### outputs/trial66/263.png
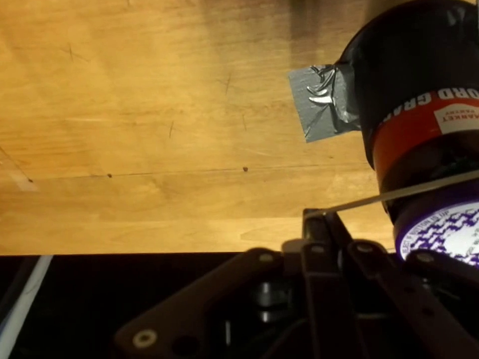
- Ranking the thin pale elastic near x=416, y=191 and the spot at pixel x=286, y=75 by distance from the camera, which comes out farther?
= spot at pixel x=286, y=75
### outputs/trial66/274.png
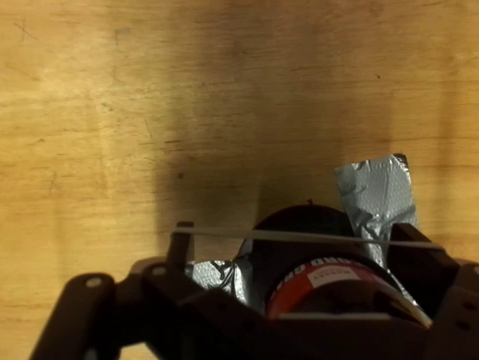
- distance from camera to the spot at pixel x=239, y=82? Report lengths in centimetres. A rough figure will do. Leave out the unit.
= 25
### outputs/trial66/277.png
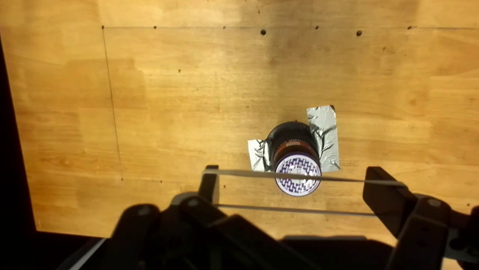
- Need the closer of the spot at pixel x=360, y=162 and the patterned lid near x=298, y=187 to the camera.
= patterned lid near x=298, y=187
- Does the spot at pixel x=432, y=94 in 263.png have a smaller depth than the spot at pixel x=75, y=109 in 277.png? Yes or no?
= yes
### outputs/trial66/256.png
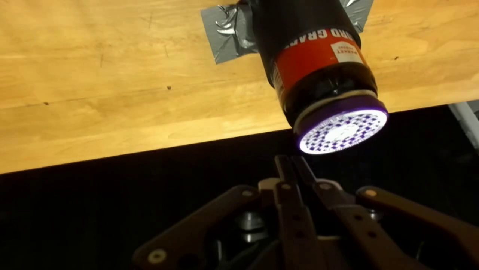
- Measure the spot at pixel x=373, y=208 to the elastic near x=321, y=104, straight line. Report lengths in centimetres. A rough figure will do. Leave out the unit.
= 8
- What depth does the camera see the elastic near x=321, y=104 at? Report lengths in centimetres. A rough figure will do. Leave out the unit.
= 18
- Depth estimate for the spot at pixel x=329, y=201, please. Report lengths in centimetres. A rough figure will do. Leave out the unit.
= 11
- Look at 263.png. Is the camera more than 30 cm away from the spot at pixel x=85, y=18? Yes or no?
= no
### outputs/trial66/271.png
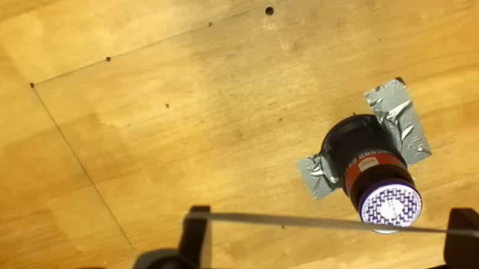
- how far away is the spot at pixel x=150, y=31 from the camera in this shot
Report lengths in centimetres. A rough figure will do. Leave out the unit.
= 52
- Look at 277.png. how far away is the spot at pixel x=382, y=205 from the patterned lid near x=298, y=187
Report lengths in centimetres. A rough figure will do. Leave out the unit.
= 26
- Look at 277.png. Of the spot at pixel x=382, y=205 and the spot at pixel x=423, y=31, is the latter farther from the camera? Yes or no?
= yes
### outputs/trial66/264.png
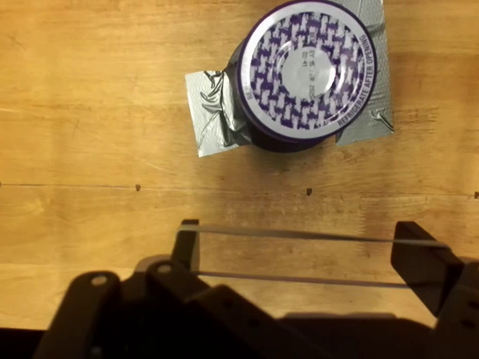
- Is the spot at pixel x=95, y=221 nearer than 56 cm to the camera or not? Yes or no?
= yes
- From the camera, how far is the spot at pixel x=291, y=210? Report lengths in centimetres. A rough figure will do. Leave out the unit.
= 33
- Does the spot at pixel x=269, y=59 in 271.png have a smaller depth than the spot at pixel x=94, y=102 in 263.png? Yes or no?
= no
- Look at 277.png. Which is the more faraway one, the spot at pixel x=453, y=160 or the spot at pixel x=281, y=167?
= spot at pixel x=453, y=160
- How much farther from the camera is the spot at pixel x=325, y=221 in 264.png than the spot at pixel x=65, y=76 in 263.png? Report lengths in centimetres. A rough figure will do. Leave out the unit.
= 5
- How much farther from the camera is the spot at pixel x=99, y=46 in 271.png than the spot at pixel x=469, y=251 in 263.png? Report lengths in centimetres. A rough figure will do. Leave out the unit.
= 36
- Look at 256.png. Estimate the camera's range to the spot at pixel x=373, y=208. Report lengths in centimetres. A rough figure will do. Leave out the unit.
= 11
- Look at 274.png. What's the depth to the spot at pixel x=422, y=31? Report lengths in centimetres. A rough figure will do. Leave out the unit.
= 25
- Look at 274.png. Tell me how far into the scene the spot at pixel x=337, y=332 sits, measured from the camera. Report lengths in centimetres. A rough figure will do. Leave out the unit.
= 9
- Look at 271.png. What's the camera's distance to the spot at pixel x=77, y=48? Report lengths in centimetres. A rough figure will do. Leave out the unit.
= 53
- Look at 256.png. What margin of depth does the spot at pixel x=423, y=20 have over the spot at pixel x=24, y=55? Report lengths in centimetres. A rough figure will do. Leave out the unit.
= 6
